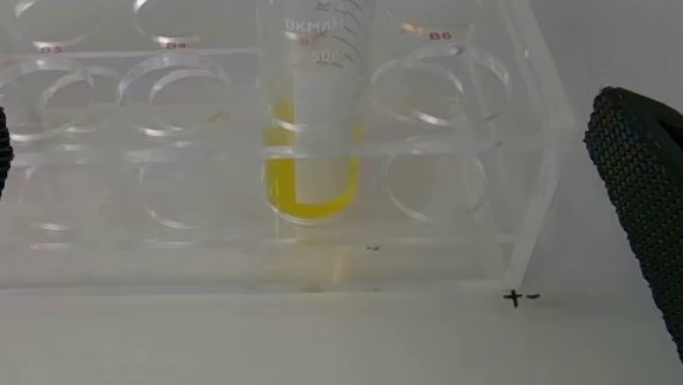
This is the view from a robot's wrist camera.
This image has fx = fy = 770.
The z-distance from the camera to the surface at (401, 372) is 22.8 centimetres.
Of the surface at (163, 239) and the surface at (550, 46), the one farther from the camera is the surface at (550, 46).
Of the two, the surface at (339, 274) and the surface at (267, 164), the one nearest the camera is the surface at (267, 164).
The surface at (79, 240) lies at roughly 24.1 centimetres from the camera.
